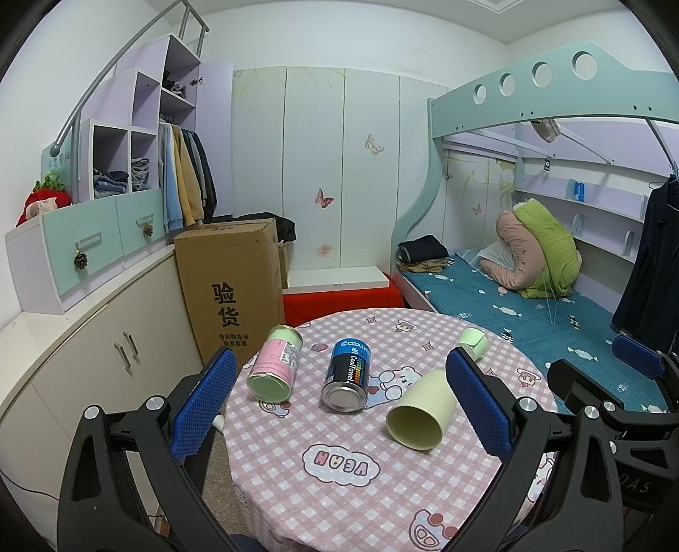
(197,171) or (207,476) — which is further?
(197,171)

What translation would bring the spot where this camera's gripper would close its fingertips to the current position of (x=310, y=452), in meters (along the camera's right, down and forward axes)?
(-0.038, 0.193, 0.155)

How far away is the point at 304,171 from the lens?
5.374 ft

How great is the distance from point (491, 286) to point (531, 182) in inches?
42.41

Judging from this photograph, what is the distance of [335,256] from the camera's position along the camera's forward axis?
1.88 metres

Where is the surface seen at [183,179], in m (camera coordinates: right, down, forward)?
(-0.785, -0.486, 1.086)

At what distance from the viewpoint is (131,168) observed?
756mm

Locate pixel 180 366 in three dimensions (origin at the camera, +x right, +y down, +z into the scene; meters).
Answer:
(-0.729, 0.411, 0.992)

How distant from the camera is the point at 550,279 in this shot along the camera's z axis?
119.1 cm

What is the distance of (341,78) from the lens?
1422 mm

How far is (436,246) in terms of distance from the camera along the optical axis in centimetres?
167.9

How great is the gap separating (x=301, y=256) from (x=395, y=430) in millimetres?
1617

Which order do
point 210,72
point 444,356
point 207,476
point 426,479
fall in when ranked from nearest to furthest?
1. point 426,479
2. point 444,356
3. point 207,476
4. point 210,72

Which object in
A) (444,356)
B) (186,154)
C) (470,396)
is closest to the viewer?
(470,396)

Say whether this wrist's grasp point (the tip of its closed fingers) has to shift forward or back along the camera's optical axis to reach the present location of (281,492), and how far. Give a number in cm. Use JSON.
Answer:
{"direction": "forward", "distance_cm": 9.3}

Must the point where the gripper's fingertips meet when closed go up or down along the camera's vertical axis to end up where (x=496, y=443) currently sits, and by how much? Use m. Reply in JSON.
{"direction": "down", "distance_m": 0.019}

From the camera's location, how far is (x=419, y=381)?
12.57 inches

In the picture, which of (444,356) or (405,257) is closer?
(444,356)

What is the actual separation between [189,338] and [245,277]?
45.5cm

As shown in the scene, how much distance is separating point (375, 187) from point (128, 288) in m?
1.58

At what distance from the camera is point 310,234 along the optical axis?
1.79 m

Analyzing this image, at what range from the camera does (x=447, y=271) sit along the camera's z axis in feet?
5.60

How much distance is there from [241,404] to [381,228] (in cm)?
165.6

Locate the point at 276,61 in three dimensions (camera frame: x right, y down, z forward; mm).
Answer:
(-434, -1474, 1312)

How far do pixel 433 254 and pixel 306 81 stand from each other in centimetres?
147.2

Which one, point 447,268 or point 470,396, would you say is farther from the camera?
point 447,268

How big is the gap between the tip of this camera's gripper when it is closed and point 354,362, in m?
0.26
